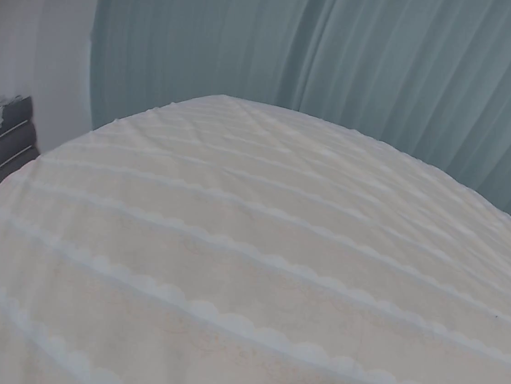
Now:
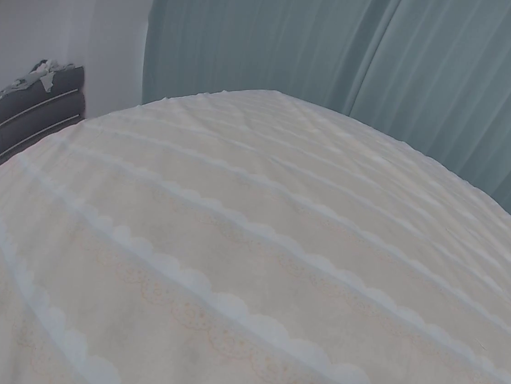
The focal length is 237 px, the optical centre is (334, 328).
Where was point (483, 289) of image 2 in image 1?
[433, 262]
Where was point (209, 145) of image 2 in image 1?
[164, 165]
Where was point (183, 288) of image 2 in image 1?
[162, 301]
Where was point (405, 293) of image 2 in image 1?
[355, 276]
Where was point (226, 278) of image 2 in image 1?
[196, 287]
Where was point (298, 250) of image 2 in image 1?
[255, 253]
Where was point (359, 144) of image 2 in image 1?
[308, 140]
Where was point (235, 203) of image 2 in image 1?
[195, 219]
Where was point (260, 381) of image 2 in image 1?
[235, 366]
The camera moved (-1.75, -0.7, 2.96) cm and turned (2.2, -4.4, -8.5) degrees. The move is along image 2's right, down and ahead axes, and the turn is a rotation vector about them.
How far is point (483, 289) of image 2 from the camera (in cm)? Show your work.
Same point in image 1: (433, 262)
Lens distortion: too large to triangulate
Estimated depth ≈ 27.0 cm
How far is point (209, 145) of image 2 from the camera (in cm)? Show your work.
Same point in image 1: (164, 165)
Lens distortion: too large to triangulate
Estimated depth ≈ 25.2 cm
